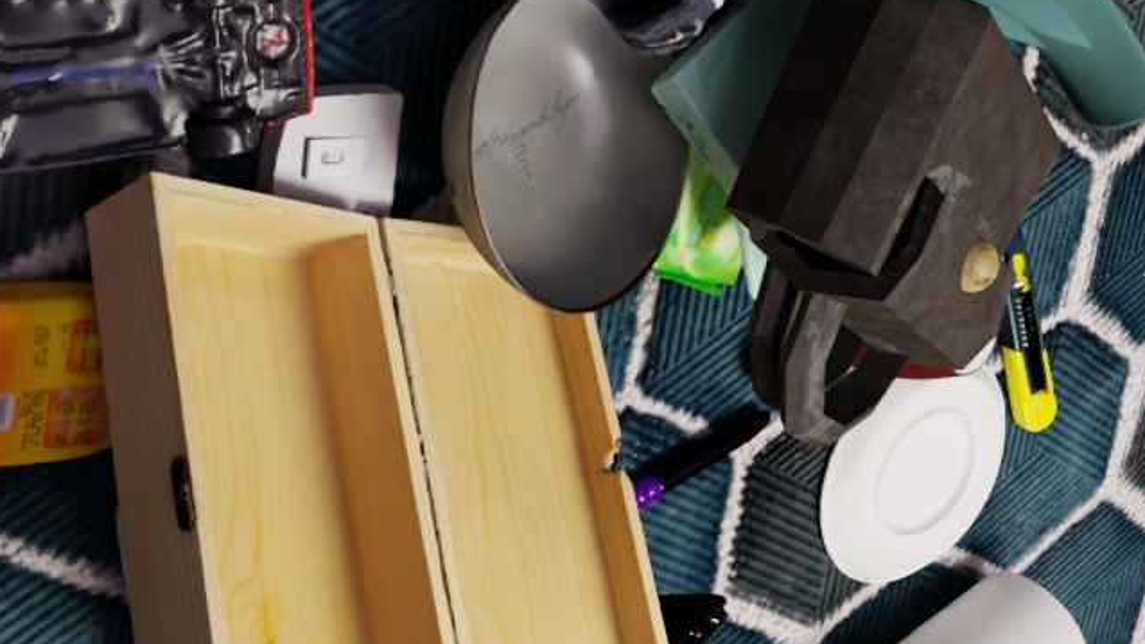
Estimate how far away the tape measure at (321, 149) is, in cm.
71.9
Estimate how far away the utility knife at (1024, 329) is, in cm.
102.1
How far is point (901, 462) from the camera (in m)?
1.006
